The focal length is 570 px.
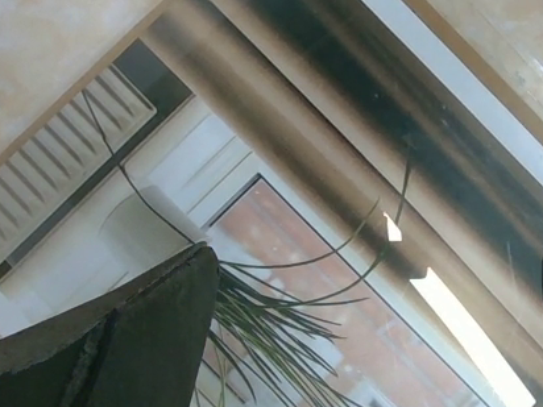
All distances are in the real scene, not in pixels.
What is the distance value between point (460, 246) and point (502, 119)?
80 mm

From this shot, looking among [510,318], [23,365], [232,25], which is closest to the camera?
[23,365]

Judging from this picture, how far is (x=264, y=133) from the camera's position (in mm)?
338

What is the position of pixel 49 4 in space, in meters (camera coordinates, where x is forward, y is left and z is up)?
(0.358, 0.128, 0.118)

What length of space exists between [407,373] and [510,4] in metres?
0.23

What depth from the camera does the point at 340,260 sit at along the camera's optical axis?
0.33m

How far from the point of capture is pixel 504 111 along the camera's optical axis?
316 mm

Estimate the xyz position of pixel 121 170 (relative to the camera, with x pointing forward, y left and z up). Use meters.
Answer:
(0.351, 0.084, 0.020)

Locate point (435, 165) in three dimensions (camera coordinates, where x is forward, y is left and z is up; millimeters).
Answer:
(323, -96, 22)

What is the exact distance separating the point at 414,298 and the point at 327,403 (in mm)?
79

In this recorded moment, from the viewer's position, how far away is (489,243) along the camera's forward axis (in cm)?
31.9

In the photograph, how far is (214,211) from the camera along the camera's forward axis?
343 mm

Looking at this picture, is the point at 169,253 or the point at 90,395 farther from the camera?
the point at 169,253

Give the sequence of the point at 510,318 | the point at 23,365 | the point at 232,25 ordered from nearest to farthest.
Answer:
the point at 23,365
the point at 510,318
the point at 232,25

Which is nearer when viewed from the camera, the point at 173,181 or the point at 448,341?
the point at 448,341

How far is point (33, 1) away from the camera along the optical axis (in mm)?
360

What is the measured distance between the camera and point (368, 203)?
1.080 feet

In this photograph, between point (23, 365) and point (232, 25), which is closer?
point (23, 365)

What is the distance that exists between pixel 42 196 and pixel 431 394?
25.4 centimetres

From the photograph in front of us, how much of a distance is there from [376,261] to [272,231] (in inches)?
2.48

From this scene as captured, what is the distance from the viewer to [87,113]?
35.4 centimetres

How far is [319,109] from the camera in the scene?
13.09 inches
